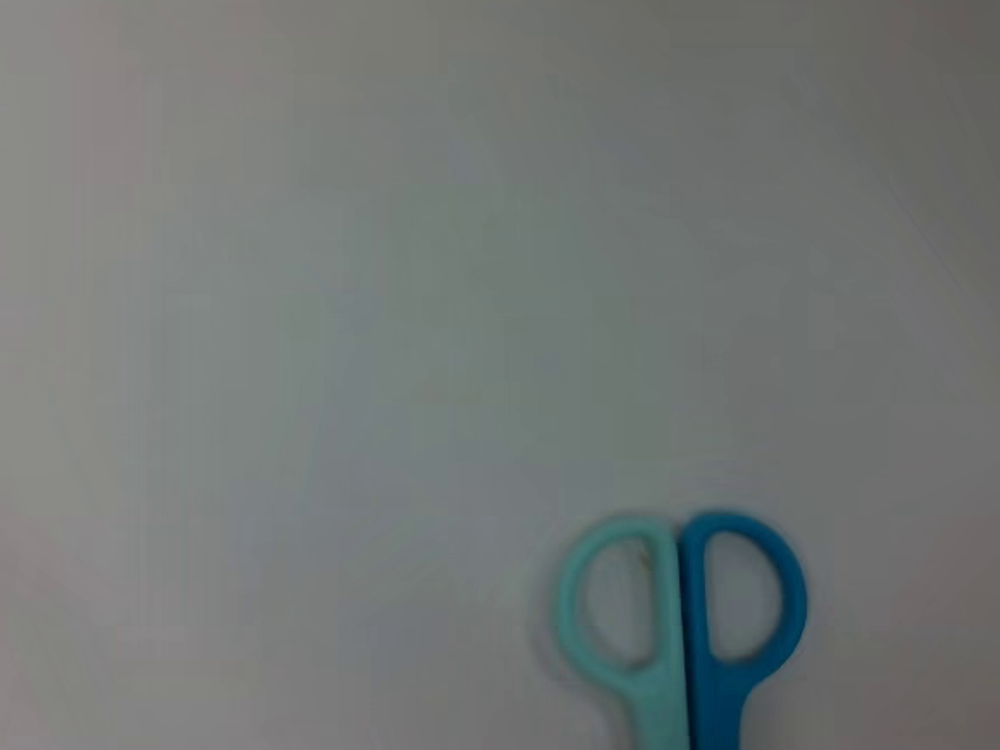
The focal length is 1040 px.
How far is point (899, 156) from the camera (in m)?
0.229
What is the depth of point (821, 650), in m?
0.216
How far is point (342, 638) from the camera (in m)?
0.202
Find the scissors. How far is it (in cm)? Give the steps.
Position in the image: (683, 697)
Edges: (564, 650), (792, 650)
Size in pixels = 792 - 564 = 228 px
True size ≈ 4.8 cm
Depth = focal length * true size / size in pixels = 1040 * 4.8 / 228 = 21.9 cm
